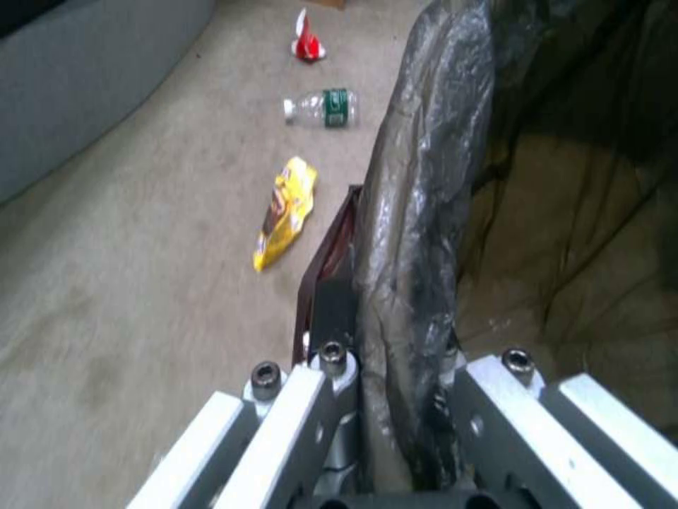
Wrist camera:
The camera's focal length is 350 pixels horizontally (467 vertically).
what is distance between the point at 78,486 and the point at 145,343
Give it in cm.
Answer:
About 12.8 centimetres.
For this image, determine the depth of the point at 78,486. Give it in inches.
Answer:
Approximately 13.4 inches.
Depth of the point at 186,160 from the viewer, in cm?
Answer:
Close to 64.4 centimetres.
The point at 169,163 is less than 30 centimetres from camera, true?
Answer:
no
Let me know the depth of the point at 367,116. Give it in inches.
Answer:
I'd say 32.6 inches.
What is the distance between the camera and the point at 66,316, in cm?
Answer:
43.4 centimetres or so.
